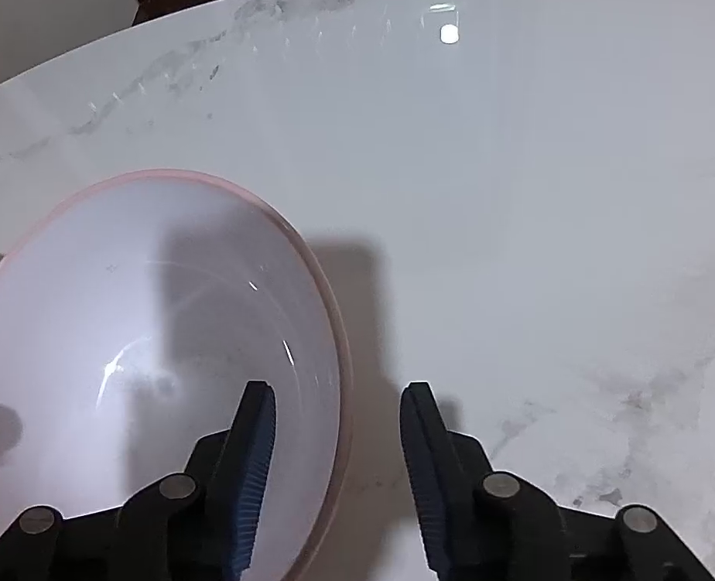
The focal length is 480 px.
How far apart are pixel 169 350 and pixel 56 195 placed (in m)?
0.165

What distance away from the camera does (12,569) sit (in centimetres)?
5.0

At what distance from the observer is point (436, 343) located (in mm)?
192

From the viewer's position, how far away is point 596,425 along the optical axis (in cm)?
16.7

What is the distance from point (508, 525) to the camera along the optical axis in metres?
0.070

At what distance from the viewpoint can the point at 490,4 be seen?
270mm

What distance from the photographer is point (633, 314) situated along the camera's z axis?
0.181m

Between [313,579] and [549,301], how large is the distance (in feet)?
0.487

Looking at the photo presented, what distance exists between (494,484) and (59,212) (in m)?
0.160

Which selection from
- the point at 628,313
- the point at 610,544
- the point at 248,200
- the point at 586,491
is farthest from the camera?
the point at 628,313

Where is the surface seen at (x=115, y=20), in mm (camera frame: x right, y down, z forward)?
(-528, -594, 828)

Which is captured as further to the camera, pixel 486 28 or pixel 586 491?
pixel 486 28

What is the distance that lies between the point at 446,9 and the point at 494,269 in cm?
19.1

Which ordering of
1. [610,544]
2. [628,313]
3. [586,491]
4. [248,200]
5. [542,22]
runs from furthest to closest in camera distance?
[542,22], [628,313], [586,491], [248,200], [610,544]

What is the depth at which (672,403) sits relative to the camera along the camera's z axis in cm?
16.3

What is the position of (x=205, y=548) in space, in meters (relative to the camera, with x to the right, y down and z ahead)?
(-0.024, 0.042, 0.067)

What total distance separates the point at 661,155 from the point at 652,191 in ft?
0.088

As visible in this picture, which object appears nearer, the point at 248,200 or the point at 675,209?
the point at 248,200

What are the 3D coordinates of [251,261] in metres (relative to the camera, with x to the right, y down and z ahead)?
(-0.035, -0.009, 0.155)

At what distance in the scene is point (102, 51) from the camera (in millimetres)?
330

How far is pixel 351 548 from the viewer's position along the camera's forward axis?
0.165m

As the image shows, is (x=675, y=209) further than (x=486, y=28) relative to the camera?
No

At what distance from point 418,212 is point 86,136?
0.241m
